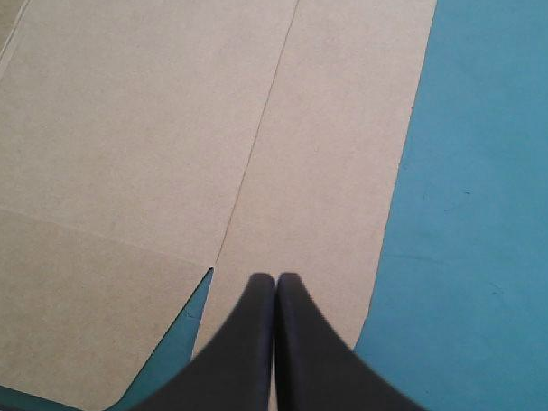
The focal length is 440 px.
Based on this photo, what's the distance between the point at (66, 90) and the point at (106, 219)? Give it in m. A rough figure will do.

About 0.10 m.

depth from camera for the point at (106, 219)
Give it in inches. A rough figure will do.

About 11 in.

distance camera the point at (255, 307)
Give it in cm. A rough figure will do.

About 10 cm.

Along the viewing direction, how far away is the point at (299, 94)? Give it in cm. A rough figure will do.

About 31 cm.

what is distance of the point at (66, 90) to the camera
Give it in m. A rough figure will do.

About 0.31 m.

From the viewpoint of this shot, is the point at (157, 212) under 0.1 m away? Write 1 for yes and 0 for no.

0

